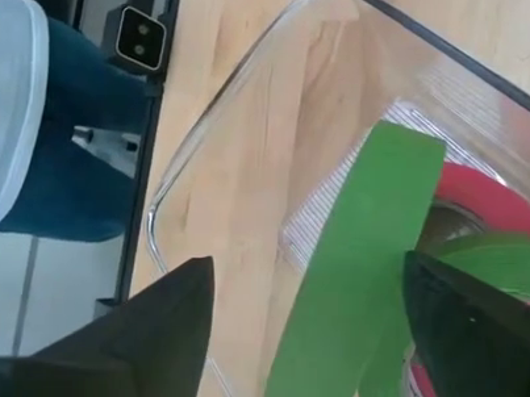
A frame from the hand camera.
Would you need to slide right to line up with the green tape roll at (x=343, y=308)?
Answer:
yep
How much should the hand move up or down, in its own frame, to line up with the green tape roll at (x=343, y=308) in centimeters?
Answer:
down 1.6 cm
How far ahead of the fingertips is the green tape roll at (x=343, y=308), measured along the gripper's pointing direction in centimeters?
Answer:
0.7 cm
